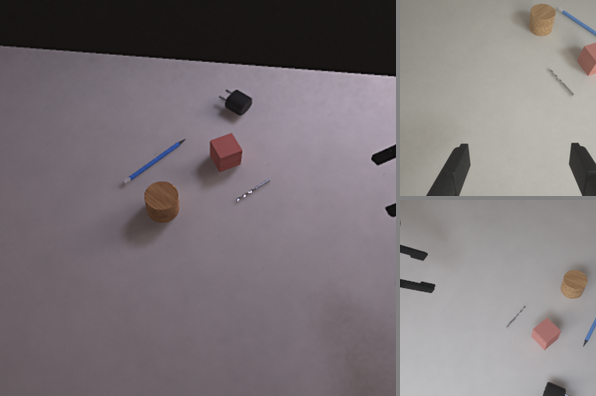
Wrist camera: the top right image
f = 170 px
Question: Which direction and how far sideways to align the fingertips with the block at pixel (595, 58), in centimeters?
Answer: 12.7 centimeters right

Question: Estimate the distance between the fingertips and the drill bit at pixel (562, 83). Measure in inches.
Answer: 7.8 inches

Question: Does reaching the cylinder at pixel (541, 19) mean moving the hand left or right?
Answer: Right

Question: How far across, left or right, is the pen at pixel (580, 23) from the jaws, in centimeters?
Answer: 13.7 centimeters right

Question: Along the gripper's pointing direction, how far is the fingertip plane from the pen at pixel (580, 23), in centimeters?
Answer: 29.5 centimeters

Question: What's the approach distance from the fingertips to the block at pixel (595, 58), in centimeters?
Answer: 18.1 centimeters

